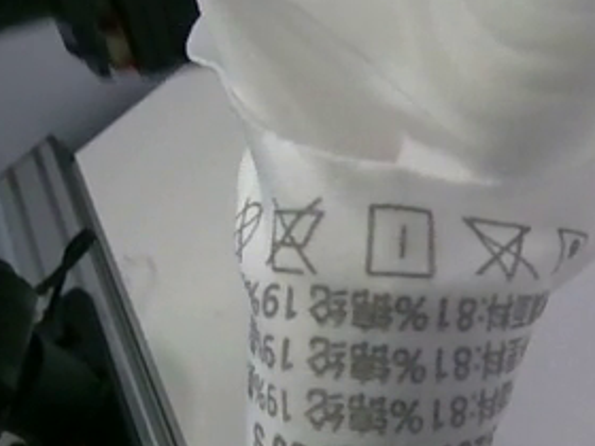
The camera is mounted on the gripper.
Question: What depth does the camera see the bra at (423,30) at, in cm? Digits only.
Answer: 6.6

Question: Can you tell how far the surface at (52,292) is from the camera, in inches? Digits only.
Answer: 25.9

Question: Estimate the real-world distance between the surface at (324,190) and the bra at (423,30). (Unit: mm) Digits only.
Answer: 15

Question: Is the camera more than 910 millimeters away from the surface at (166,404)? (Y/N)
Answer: N

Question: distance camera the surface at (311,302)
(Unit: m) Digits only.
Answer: 0.064

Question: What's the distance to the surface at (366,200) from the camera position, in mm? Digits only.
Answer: 63

